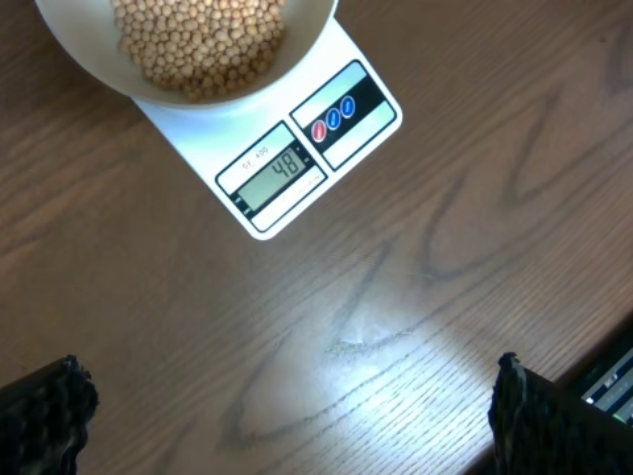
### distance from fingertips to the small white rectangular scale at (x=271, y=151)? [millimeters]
Around 243 millimeters, I'd say.

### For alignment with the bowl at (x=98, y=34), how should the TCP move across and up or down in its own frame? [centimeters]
It's 12.2 centimeters left and 6.9 centimeters up.

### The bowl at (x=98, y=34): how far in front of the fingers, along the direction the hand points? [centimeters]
Close to 21.9 centimeters.

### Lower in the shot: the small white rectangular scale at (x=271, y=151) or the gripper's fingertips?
In the shot, the gripper's fingertips appear lower than the small white rectangular scale at (x=271, y=151).

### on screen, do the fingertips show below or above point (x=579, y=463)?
The fingertips appear above point (x=579, y=463) in the picture.

